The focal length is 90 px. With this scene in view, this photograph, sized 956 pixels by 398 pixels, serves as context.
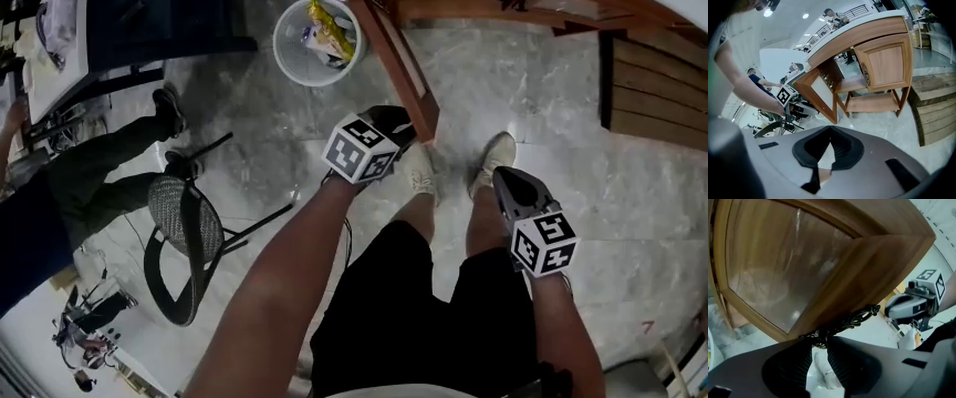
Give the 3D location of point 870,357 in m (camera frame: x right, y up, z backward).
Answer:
(0.028, -0.041, -0.054)

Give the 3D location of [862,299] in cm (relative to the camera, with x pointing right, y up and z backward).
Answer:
(3.6, -0.1, -10.2)

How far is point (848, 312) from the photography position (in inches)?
4.28

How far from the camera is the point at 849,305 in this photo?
0.104m

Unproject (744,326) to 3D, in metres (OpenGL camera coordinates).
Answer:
(-0.537, -0.185, -0.372)

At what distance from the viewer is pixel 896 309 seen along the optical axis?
0.174 m

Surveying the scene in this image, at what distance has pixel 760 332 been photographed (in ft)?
1.422

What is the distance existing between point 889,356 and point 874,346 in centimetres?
1.9

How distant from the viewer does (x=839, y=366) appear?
7.8 cm

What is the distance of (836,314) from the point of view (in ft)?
0.355

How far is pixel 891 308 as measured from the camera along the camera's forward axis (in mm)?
185

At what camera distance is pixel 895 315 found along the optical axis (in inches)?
6.86

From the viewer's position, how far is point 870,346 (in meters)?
0.069
